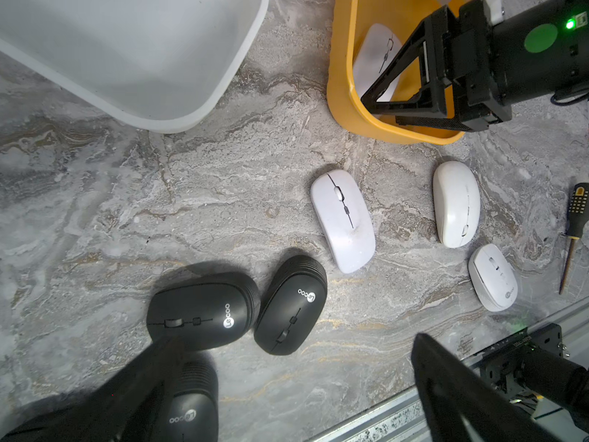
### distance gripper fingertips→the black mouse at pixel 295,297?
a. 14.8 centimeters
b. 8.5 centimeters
a

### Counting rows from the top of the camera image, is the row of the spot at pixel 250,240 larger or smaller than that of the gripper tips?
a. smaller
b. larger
a

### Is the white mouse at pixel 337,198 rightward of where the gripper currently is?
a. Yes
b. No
a

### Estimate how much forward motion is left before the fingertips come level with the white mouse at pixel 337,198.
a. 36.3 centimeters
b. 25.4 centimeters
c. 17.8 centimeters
c

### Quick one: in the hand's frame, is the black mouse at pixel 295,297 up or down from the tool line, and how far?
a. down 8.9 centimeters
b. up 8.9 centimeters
a

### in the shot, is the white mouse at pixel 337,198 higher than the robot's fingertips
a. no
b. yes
b

